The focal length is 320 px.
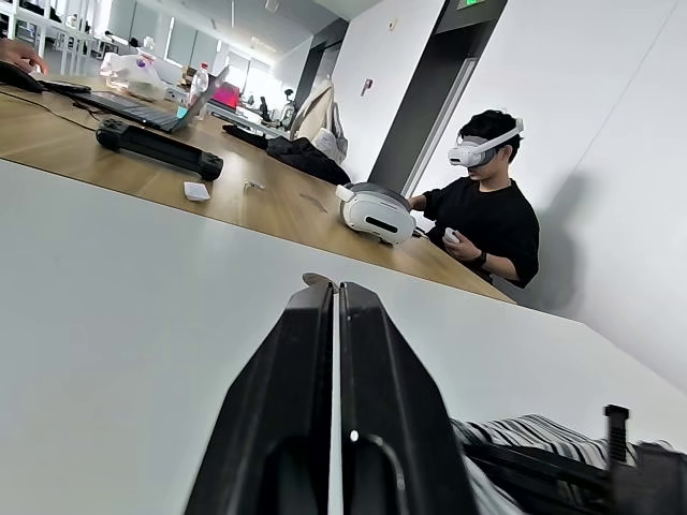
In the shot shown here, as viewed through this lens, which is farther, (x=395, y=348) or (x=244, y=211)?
(x=244, y=211)

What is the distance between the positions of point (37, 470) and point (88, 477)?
0.78 inches

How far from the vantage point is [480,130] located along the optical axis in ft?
3.741

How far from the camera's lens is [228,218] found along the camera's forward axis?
1.541ft

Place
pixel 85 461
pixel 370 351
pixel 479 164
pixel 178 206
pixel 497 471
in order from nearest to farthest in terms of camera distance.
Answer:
pixel 370 351 → pixel 85 461 → pixel 497 471 → pixel 178 206 → pixel 479 164

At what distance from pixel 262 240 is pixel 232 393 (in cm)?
40.5

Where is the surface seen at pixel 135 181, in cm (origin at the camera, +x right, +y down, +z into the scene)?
(-28.6, -12.8, 44.3)

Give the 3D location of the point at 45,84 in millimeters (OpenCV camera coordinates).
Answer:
(-647, -414, 686)

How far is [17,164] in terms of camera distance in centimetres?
34.8

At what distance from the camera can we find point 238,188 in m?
0.631

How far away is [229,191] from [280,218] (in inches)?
4.26

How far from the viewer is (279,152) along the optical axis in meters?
1.244

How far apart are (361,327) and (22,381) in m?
0.191

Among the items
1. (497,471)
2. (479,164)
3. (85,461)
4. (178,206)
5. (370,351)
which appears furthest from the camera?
(479,164)

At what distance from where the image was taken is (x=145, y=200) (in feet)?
1.347

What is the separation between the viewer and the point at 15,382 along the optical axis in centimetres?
15.7

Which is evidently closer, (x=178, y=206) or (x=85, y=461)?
(x=85, y=461)

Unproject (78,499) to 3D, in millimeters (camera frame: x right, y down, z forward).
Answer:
(-107, 90, 128)

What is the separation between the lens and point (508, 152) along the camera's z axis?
116.9cm

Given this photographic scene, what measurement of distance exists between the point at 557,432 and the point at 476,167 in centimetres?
106.6

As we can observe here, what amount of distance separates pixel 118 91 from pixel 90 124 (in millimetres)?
667

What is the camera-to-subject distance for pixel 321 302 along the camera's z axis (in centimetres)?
7.9

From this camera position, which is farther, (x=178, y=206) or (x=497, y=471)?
(x=178, y=206)
